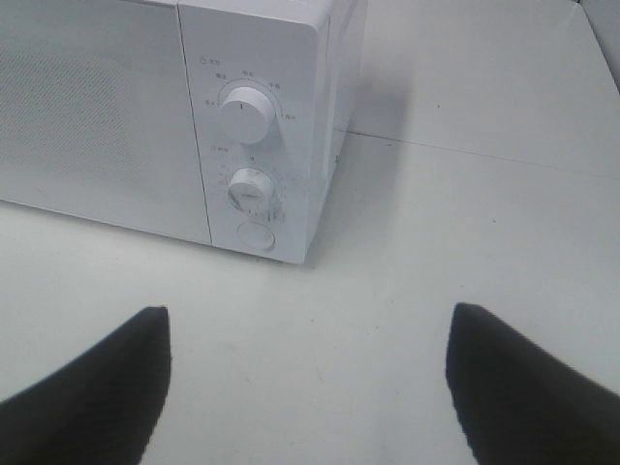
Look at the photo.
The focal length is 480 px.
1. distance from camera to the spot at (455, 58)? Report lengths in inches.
31.1 inches
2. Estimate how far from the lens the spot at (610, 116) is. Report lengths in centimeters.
69.5 centimeters
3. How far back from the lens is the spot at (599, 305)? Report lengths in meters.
0.469 meters
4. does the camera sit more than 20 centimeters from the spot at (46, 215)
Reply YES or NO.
YES
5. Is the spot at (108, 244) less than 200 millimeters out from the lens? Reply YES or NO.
NO
